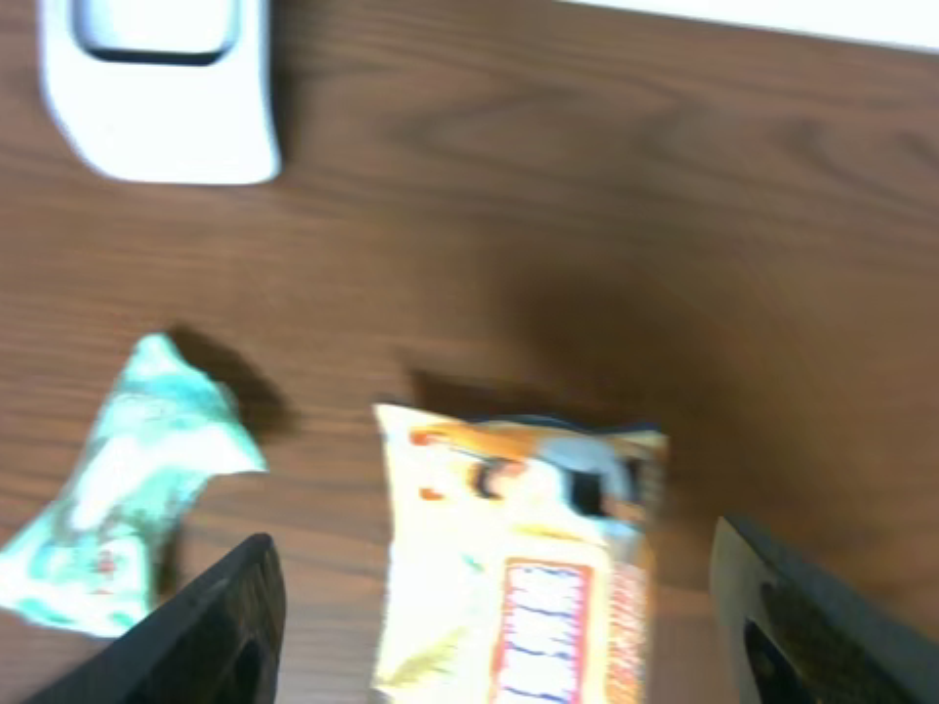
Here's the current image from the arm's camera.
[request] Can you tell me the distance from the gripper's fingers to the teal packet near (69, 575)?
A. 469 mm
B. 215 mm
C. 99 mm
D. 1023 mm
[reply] B
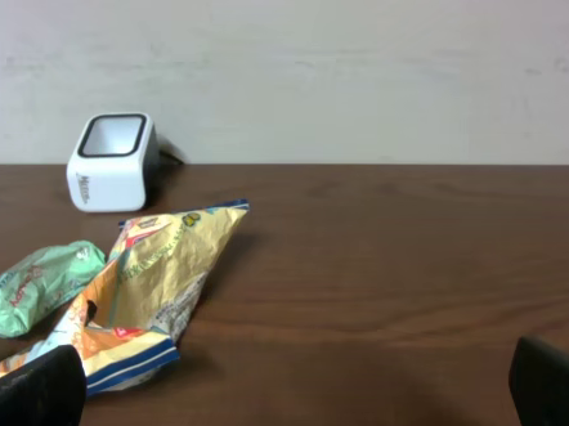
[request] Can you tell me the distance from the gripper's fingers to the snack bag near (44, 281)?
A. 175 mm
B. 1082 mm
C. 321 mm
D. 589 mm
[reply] C
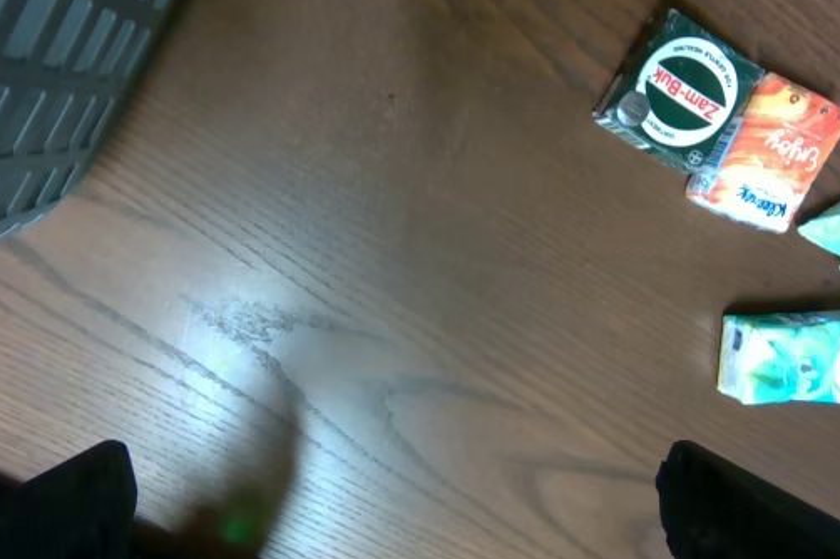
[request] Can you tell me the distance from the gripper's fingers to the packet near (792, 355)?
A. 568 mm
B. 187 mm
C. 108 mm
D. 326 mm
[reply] D
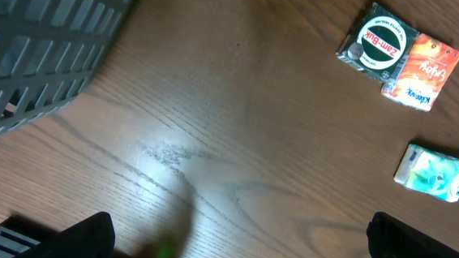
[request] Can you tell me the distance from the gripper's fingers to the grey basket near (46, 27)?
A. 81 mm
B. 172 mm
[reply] B
